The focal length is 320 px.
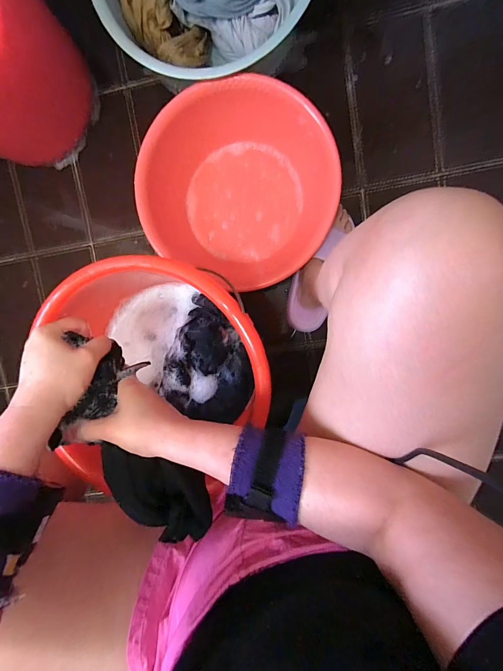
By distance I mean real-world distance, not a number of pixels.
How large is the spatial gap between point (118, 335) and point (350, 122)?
626mm

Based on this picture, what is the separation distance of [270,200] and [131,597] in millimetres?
687

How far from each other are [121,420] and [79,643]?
0.245 m

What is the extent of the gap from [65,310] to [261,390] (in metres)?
0.302

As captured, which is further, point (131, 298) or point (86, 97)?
point (86, 97)

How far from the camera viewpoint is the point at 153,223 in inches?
23.61

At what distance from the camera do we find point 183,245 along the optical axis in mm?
666

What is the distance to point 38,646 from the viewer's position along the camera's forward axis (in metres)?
0.319

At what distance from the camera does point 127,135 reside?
696mm

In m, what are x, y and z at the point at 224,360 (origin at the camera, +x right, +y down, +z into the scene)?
(-0.047, 0.045, 0.562)

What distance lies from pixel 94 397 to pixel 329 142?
530 millimetres

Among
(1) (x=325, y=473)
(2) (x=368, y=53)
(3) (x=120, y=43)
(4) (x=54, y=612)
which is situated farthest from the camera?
(2) (x=368, y=53)

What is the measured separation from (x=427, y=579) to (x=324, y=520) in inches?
3.41

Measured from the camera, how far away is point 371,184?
64.8cm

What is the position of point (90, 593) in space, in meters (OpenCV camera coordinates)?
(-0.179, 0.286, 0.353)

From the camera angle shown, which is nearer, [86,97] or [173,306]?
[173,306]

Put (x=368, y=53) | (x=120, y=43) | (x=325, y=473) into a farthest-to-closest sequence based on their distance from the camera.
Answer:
(x=368, y=53), (x=120, y=43), (x=325, y=473)

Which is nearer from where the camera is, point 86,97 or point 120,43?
point 120,43

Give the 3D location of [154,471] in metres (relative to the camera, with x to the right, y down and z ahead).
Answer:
(-0.101, 0.142, 0.331)

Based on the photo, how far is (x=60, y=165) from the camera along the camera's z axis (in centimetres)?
69.6

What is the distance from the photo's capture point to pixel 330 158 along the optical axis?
21.22 inches

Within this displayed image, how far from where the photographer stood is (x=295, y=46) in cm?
63.0

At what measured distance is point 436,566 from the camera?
203mm
